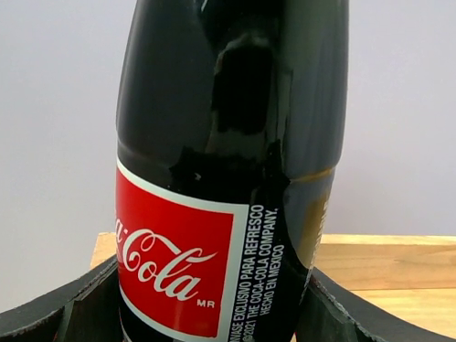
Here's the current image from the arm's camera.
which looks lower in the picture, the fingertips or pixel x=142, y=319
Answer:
pixel x=142, y=319
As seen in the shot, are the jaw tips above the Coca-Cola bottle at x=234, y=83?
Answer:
no
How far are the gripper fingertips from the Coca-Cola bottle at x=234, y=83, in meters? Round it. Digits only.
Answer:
0.09
